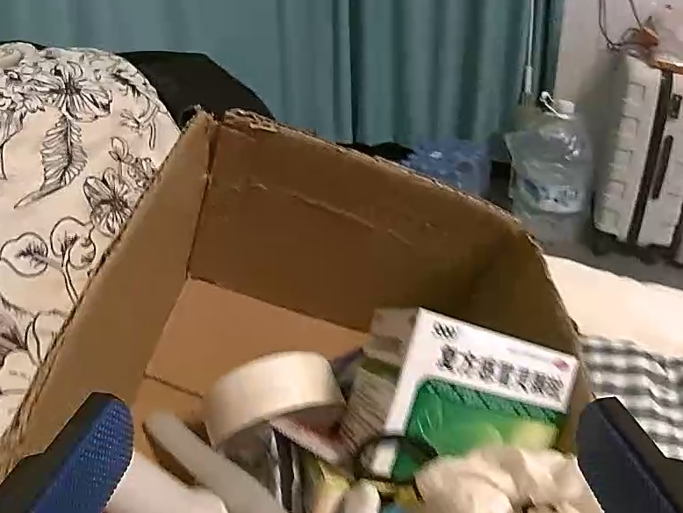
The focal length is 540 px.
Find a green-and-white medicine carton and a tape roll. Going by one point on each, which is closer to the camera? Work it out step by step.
Green-and-white medicine carton: pixel (476, 391), depth ≈ 22.5 cm
Tape roll: pixel (274, 391), depth ≈ 25.3 cm
Depths: 22.5 < 25.3
Closer to the camera: green-and-white medicine carton
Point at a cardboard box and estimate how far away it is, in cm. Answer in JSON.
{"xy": [340, 206], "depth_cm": 34.2}
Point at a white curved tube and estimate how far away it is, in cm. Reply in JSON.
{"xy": [234, 492], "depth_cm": 22.4}
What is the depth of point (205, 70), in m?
0.65
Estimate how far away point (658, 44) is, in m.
1.36
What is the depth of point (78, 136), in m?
0.40
